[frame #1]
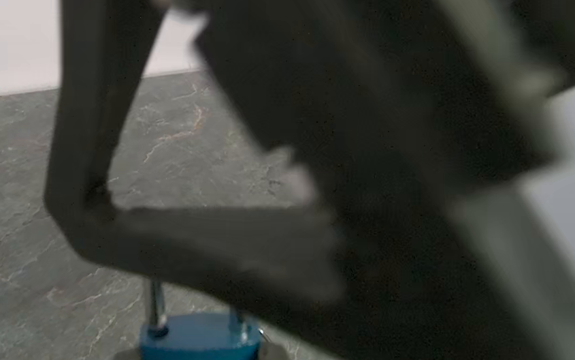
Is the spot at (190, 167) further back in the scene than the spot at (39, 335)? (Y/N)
Y
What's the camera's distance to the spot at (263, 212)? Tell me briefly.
About 7 cm.
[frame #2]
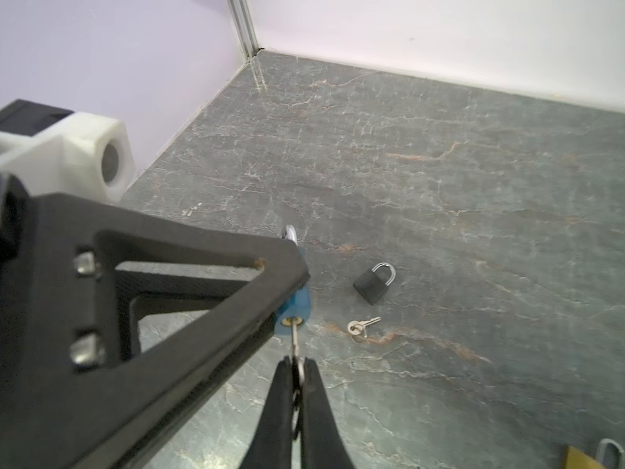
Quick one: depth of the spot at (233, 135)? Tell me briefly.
It's roughly 50 cm from the lens.
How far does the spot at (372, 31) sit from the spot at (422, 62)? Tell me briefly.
Around 11 cm.
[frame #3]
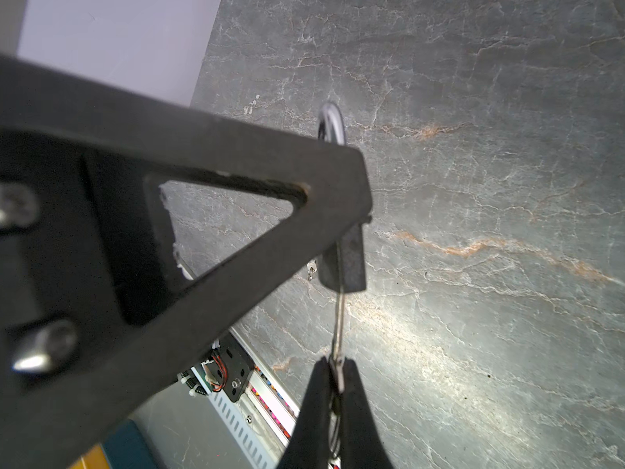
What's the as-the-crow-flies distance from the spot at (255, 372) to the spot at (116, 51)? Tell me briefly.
About 50 cm, straight-line.
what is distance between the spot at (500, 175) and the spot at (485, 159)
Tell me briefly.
About 2 cm apart.
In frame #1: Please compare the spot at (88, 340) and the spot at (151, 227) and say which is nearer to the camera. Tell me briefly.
The spot at (151, 227) is the nearer one.
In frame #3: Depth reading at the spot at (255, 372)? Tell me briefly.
40 cm.
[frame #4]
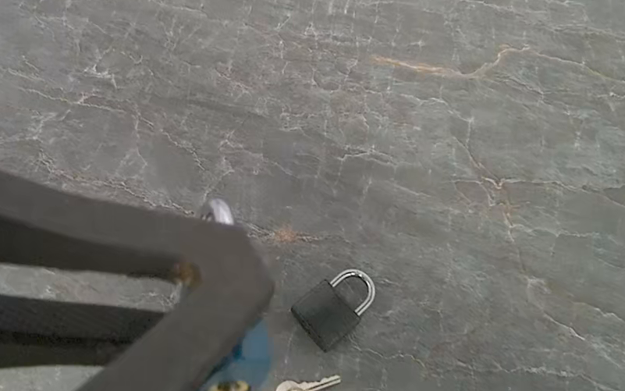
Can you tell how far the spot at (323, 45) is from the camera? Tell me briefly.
Somewhere near 45 cm.
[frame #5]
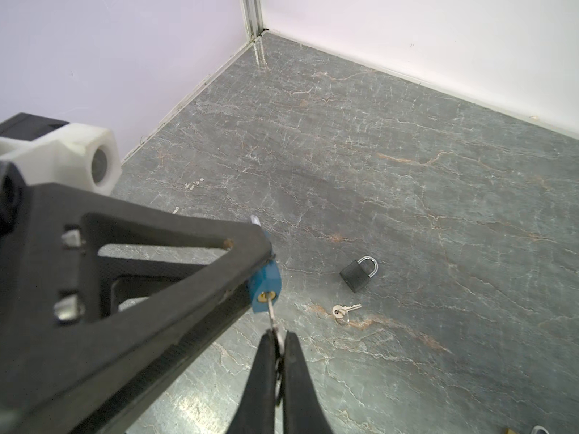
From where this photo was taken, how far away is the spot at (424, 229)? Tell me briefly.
Estimated at 37 cm.
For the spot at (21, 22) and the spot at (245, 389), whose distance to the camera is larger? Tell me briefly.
It's the spot at (21, 22).
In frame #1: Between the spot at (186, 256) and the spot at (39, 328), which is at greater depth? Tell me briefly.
The spot at (39, 328) sits farther back.
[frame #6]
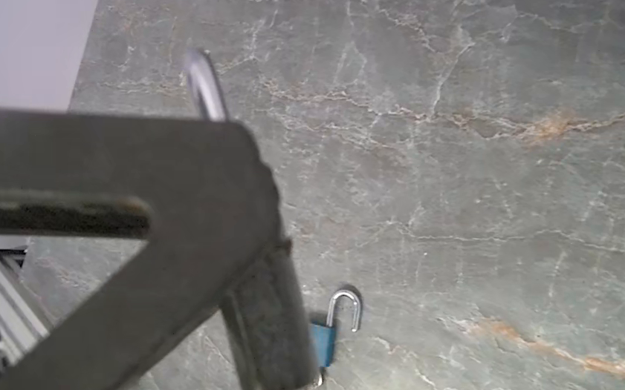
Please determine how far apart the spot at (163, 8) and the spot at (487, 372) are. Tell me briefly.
I get 37 cm.
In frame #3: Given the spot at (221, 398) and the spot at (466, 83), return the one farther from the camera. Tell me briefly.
The spot at (221, 398) is further.
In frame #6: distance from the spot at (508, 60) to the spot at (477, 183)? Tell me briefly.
About 6 cm apart.
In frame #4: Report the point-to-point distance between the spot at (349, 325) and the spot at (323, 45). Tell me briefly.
Close to 23 cm.
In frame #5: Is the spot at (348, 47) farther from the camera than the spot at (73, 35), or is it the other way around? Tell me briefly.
Looks like the spot at (348, 47).
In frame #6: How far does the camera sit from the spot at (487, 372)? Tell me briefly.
Roughly 27 cm.
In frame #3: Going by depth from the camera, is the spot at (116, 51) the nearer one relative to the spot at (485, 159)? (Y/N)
N
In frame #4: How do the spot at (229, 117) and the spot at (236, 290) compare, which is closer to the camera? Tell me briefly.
Looks like the spot at (236, 290).
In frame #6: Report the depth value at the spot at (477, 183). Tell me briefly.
Its depth is about 28 cm.
